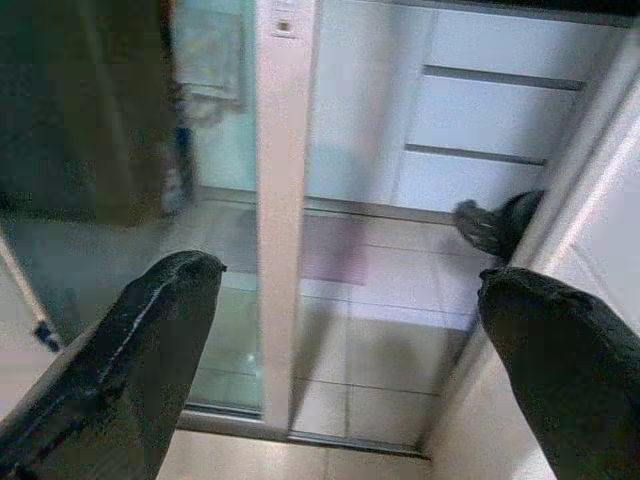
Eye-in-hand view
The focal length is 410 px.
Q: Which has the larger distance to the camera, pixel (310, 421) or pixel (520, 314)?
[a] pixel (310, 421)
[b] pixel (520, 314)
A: a
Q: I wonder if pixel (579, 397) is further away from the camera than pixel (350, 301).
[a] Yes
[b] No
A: b
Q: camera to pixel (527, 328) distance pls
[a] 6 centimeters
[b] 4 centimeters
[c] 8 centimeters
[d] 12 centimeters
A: c
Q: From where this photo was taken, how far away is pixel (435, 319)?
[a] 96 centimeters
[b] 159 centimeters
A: a
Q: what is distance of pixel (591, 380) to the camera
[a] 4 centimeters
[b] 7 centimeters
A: b
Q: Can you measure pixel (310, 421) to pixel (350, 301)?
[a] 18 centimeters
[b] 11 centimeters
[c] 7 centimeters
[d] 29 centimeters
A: d
